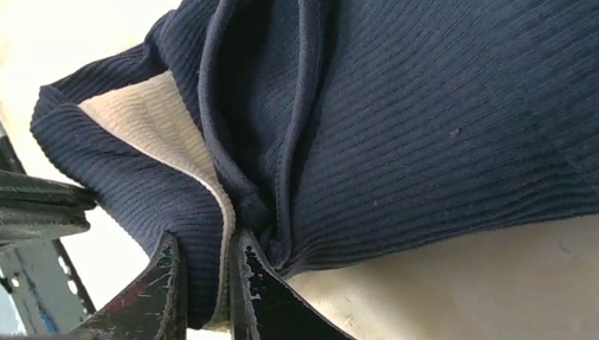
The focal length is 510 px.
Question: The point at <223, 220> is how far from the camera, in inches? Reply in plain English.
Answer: The camera sees the point at <223, 220> at a depth of 5.0 inches.

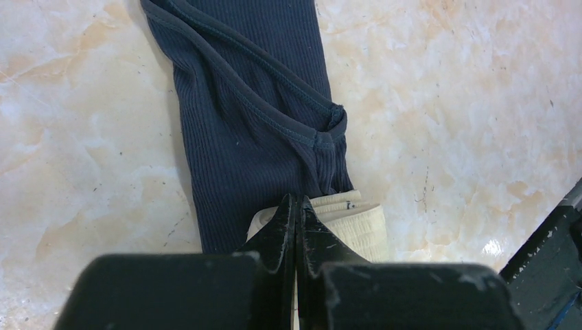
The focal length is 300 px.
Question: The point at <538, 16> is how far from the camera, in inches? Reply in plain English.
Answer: The camera sees the point at <538, 16> at a depth of 11.5 inches.

